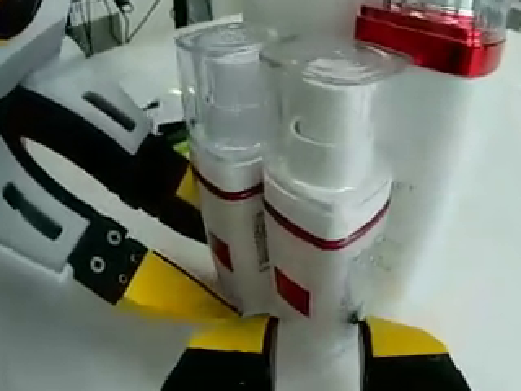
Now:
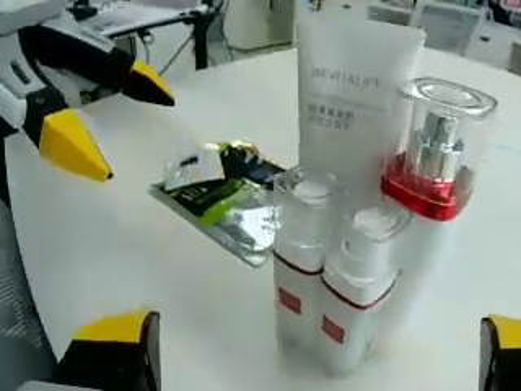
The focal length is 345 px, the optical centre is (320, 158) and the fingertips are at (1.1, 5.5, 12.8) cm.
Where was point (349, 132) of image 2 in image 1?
out of view
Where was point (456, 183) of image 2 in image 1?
[476, 16]
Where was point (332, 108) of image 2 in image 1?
out of view
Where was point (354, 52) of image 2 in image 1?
out of view
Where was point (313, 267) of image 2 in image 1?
[245, 183]
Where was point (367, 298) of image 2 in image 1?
[340, 227]
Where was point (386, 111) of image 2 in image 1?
out of view
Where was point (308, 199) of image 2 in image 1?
[226, 56]
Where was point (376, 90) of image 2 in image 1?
out of view
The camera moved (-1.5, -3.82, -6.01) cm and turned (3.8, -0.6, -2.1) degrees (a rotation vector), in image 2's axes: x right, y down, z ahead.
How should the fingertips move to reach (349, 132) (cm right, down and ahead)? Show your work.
Same point in image 1: out of view, so can't triangulate
Depth by eye: about 16.0 cm
Right of the camera = (x - centre x) * depth / focal length = (349 - 320) * 16.0 / 345 = 1.3 cm
Down from the camera = (y - centre y) * depth / focal length = (132 - 158) * 16.0 / 345 = -1.2 cm
From the fingertips = (right, down, depth) - fingertips = (1.3, -1.2, 16.0) - (1.1, 5.5, 12.8) = (0.2, -6.7, 3.2) cm
Between the fingers? no
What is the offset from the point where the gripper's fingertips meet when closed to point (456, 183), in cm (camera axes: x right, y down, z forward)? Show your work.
Same point in image 1: (476, 16)
Lens distortion: too large to triangulate
Depth by eye: about 13.3 cm
Right of the camera: about 5.6 cm
Down from the camera: about 1.0 cm
From the fingertips = (right, down, depth) - fingertips = (5.6, 1.0, 13.3) - (1.1, 5.5, 12.8) = (4.5, -4.5, 0.5) cm
Between the fingers? no
